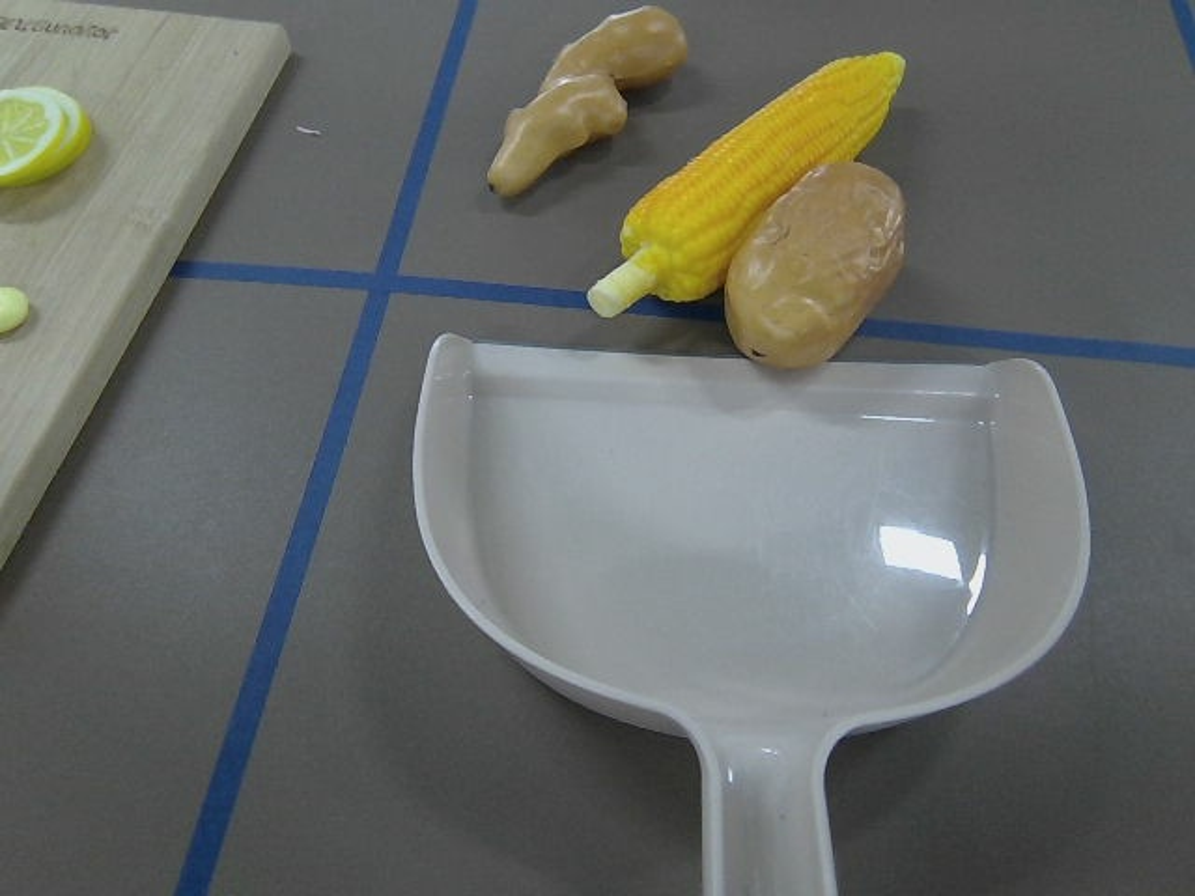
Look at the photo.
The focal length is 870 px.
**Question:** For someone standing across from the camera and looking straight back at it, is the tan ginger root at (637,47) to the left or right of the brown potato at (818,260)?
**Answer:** right

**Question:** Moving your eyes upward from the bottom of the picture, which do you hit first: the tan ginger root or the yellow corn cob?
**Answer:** the yellow corn cob

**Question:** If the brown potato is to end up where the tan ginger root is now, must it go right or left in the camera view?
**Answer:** left

